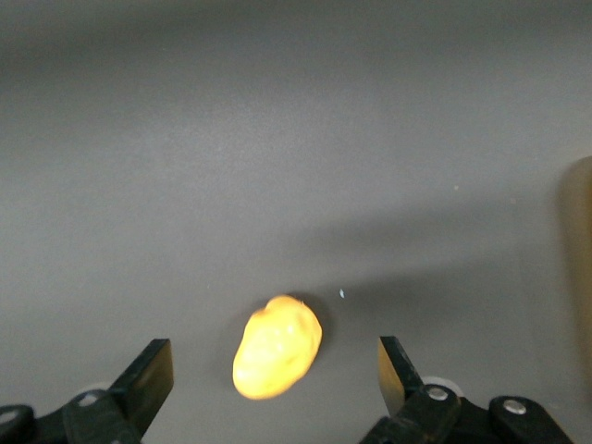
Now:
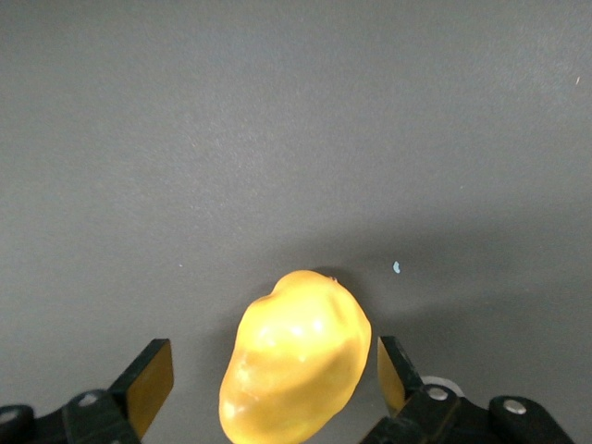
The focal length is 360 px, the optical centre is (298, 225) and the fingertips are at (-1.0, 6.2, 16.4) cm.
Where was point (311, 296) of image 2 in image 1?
[287, 313]
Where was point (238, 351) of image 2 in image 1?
[243, 346]
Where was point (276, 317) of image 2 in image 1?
[267, 326]
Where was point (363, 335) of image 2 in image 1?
[316, 337]
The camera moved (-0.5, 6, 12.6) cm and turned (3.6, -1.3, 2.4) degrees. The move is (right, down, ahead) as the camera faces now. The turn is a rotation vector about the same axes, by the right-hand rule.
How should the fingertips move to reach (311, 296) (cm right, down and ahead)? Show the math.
Match in image 1: (287, 313)
Lens distortion: small
Without the rotation = (287, 313) rotated by (-3.6, 1.3, -2.4) degrees = (299, 338)
Parallax in y = 338 - 296 = 42 px
Pixels from centre = 338 - 225 = 113 px
Depth = (focal length * move down - pixels from centre * move ahead) / parallax = (360 * 6 - 113 * 12.6) / 42 = (2160 - 1423.8) / 42 = 736.2 / 42 = 17.5 cm
Right of the camera = (x - centre x) * depth / focal length = (311 - 298) * 17.5 / 360 = 0.6 cm
Down from the camera = (y - centre y) * depth / focal length = (296 - 225) * 17.5 / 360 = 3.5 cm
Offset = (right, down, depth) - fingertips = (0.6, 3.5, 17.5) - (-1.0, 6.2, 16.4) = (1.6, -2.7, 1.1) cm
Would closing now pinch that exact spot? no
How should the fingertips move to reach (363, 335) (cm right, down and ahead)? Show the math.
Match in image 1: (316, 337)
Lens distortion: small
Without the rotation = (316, 337) rotated by (-3.6, 1.3, -2.4) degrees = (330, 361)
Parallax in x = 330 - 363 = -33 px
Pixels from centre = 330 - 298 = 32 px
Depth = (focal length * move right - pixels from centre * move ahead) / parallax = (360 * (-0.5) - 32 * 12.6) / (-33) = (-180 - 403.2) / (-33) = -583.2 / (-33) = 17.7 cm
Right of the camera = (x - centre x) * depth / focal length = (363 - 298) * 17.7 / 360 = 3.2 cm
Down from the camera = (y - centre y) * depth / focal length = (335 - 225) * 17.7 / 360 = 5.4 cm
Offset = (right, down, depth) - fingertips = (3.2, 5.4, 17.7) - (-1.0, 6.2, 16.4) = (4.2, -0.8, 1.3) cm
Would closing now pinch that exact spot? maybe
